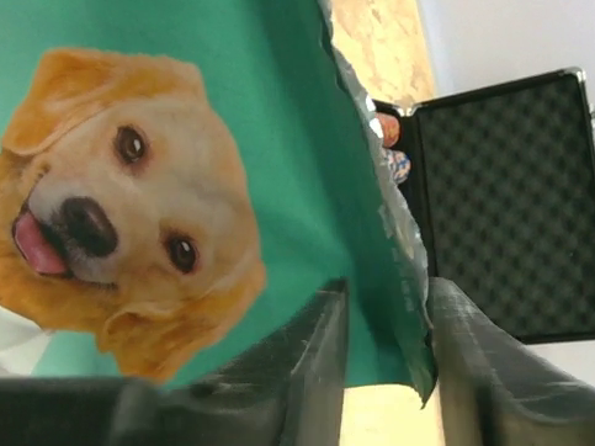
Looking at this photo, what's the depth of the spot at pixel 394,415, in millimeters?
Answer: approx. 609 mm
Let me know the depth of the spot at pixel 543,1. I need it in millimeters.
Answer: approx. 651 mm
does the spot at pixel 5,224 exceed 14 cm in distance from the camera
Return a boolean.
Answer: true
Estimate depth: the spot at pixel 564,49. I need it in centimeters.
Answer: approx. 63.7 cm
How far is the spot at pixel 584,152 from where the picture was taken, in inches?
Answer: approx. 21.4 in
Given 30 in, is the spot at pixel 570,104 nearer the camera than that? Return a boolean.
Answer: true
